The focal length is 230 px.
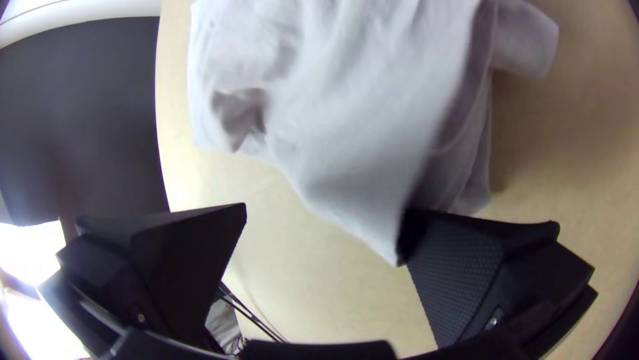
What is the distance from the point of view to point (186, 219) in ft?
0.202

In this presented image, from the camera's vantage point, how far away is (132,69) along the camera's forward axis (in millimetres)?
1016

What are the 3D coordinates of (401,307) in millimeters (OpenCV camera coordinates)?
(75, 141, 162)

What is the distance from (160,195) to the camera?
1.401m

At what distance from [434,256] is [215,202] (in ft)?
1.110

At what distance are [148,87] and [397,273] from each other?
5.339ft

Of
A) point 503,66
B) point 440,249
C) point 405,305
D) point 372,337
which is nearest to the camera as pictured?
point 440,249

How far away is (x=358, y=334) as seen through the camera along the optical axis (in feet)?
0.679

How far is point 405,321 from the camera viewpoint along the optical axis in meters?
0.162

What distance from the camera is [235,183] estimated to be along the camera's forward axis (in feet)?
0.900

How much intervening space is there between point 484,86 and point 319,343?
0.387 metres

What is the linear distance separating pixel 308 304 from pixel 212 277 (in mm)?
233

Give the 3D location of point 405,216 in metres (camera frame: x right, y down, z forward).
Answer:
(0.039, 0.029, 0.094)

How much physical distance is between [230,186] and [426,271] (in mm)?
265

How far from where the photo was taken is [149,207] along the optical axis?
4.374 feet

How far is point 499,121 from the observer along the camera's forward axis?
9.7cm

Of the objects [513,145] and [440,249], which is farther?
[513,145]

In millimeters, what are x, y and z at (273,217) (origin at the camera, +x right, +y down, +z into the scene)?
(-49, 71, 241)

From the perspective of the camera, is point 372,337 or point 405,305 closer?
point 405,305

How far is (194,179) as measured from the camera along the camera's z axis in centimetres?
37.5

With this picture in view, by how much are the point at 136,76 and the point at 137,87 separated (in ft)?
0.251

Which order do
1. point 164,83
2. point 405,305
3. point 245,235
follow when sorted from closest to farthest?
point 405,305
point 245,235
point 164,83

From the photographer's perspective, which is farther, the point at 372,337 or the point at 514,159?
the point at 372,337
